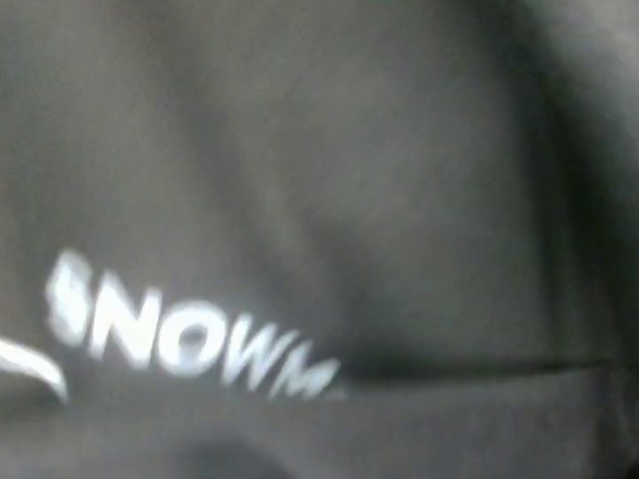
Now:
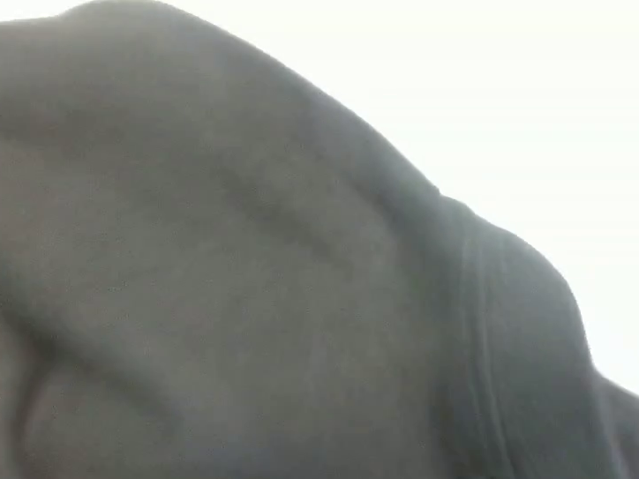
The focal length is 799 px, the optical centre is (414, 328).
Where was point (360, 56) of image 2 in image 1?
out of view
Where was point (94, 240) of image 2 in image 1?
out of view
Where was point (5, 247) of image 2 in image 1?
out of view
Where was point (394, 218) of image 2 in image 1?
out of view
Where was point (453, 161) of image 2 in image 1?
out of view
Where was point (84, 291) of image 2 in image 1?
out of view
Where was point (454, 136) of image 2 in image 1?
out of view
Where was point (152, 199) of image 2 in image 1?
out of view
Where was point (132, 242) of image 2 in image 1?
out of view
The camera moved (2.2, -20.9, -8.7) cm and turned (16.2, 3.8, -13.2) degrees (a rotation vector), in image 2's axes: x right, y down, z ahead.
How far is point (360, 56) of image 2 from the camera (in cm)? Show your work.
In image 1: out of view, so can't triangulate
Depth ≈ 17.3 cm
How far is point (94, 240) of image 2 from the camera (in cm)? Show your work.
In image 1: out of view, so can't triangulate
Depth ≈ 15.1 cm
